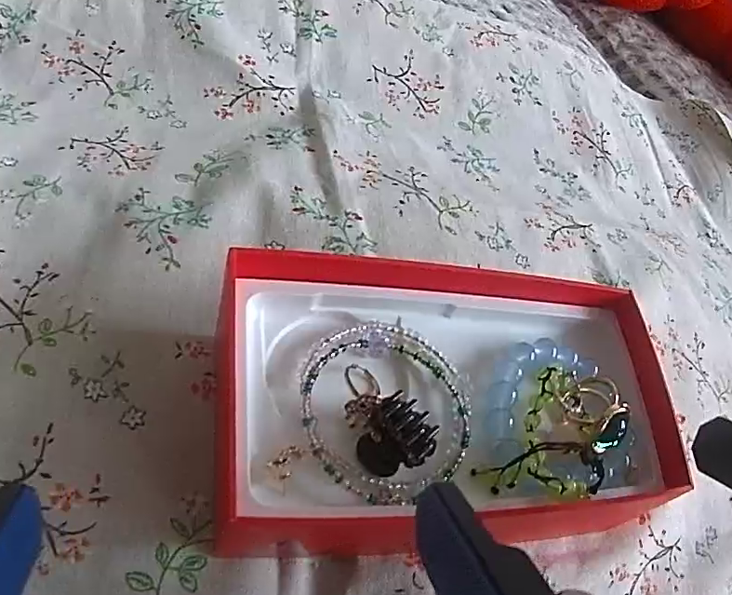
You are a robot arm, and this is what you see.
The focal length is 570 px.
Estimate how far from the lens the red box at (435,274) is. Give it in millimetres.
212
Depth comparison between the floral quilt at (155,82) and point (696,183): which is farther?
point (696,183)
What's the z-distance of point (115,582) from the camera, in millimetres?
161
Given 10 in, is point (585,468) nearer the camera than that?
Yes
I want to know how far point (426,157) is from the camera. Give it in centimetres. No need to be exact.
36
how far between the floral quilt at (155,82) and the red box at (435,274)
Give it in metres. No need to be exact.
0.24
